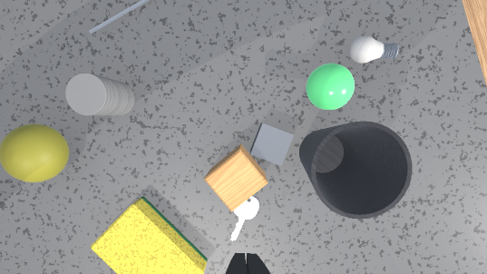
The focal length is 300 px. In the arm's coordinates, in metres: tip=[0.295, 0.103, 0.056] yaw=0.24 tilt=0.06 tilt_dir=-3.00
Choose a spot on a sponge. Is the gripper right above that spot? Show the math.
Sponge: at (150, 255)
Where the gripper would land: (245, 194)
Gap right in the picture: about -0.090 m
Gap up in the picture: about -0.072 m
Picture right, in the arm's axes = (cos(yaw), sin(yaw)) = (cos(0.24), sin(0.24)) = (0.971, 0.238)
Picture up, in the arm's axes = (-sin(yaw), cos(yaw)) = (-0.238, 0.971)
Move = gap right * picture right + gap up * picture up = -0.090 * (0.971, 0.238) + (-0.072) * (-0.238, 0.971) = (-0.070, -0.091) m
New position = tip + move = (0.295, 0.103) + (-0.070, -0.091) = (0.225, 0.012) m
Distance to move = sqrt((-0.070)^2 + (-0.091)^2) = 0.115 m
Lined up (within 0.02 m)? 0.115 >= 0.02, so no
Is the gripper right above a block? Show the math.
Block: at (236, 178)
Where the gripper would land: (245, 194)
Gap right in the picture: about -0.009 m
Gap up in the picture: about 0.015 m
Picture right, in the arm's axes = (cos(yaw), sin(yaw)) = (cos(0.24), sin(0.24)) = (0.971, 0.238)
Picture up, in the arm's axes = (-sin(yaw), cos(yaw)) = (-0.238, 0.971)
Move = gap right * picture right + gap up * picture up = -0.009 * (0.971, 0.238) + 0.015 * (-0.238, 0.971) = (-0.012, 0.012) m
New position = tip + move = (0.295, 0.103) + (-0.012, 0.012) = (0.283, 0.115) m
Distance to move = sqrt((-0.012)^2 + 0.012^2) = 0.017 m
Lined up (within 0.02 m)? 0.017 < 0.02, so yes
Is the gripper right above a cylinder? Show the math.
Cylinder: at (99, 95)
Where the gripper would land: (245, 194)
Gap right in the picture: about -0.125 m
Gap up in the picture: about 0.080 m
Picture right, in the arm's axes = (cos(yaw), sin(yaw)) = (cos(0.24), sin(0.24)) = (0.971, 0.238)
Picture up, in the arm's axes = (-sin(yaw), cos(yaw)) = (-0.238, 0.971)
Move = gap right * picture right + gap up * picture up = -0.125 * (0.971, 0.238) + 0.080 * (-0.238, 0.971) = (-0.140, 0.048) m
New position = tip + move = (0.295, 0.103) + (-0.140, 0.048) = (0.155, 0.151) m
Distance to move = sqrt((-0.140)^2 + 0.048^2) = 0.148 m
Lined up (within 0.02 m)? 0.148 >= 0.02, so no
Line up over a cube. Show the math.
Cube: at (271, 143)
Where the gripper would land: (245, 194)
Gap right in the picture: about 0.022 m
Gap up in the picture: about 0.044 m
Picture right, in the arm's axes = (cos(yaw), sin(yaw)) = (cos(0.24), sin(0.24)) = (0.971, 0.238)
Picture up, in the arm's axes = (-sin(yaw), cos(yaw)) = (-0.238, 0.971)
Move = gap right * picture right + gap up * picture up = 0.022 * (0.971, 0.238) + 0.044 * (-0.238, 0.971) = (0.011, 0.048) m
New position = tip + move = (0.295, 0.103) + (0.011, 0.048) = (0.306, 0.151) m
Distance to move = sqrt(0.011^2 + 0.048^2) = 0.049 m
Lined up to begin with (within 0.02 m)? 0.049 >= 0.02, so no
